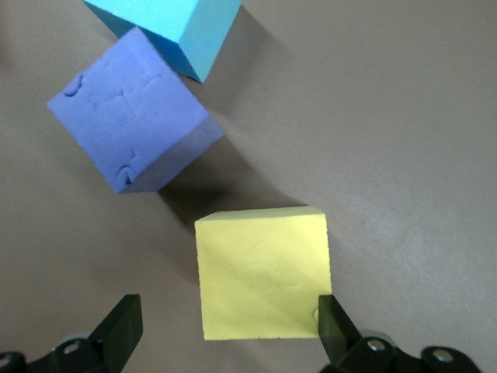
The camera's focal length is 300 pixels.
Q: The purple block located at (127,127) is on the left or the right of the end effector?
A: left
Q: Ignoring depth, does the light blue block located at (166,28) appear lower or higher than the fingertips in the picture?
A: Higher
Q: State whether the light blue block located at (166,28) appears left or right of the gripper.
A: left
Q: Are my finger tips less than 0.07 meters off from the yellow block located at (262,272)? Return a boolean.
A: True
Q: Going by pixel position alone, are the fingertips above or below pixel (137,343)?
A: Above
